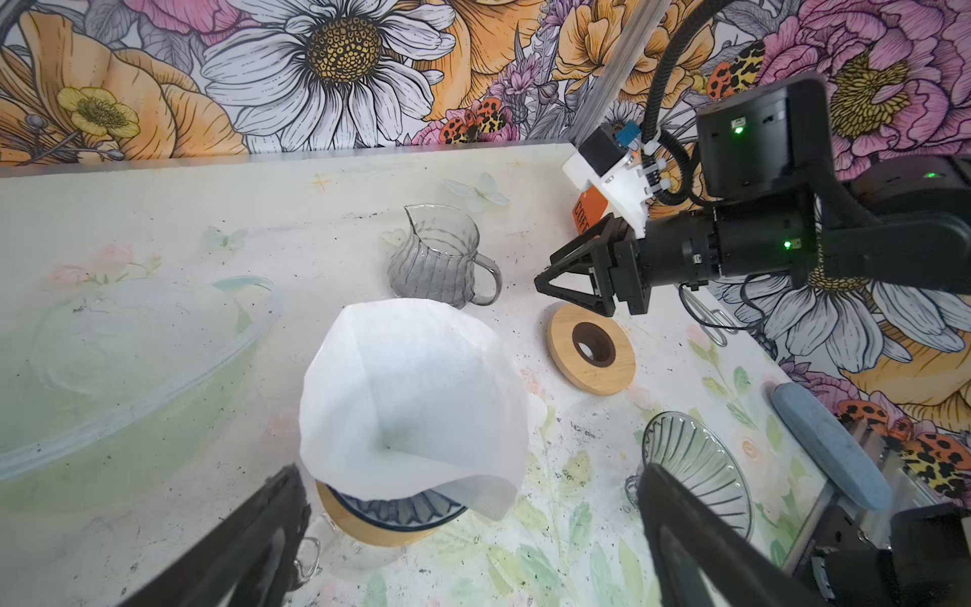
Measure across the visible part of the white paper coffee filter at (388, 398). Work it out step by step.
True size ≈ 10.3 cm
Edge pixels: (303, 385), (526, 419)
Apparent size = √((526 − 303)² + (419 − 385)²) = 226 px
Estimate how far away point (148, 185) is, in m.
0.41
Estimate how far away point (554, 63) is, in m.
0.67
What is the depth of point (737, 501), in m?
0.32
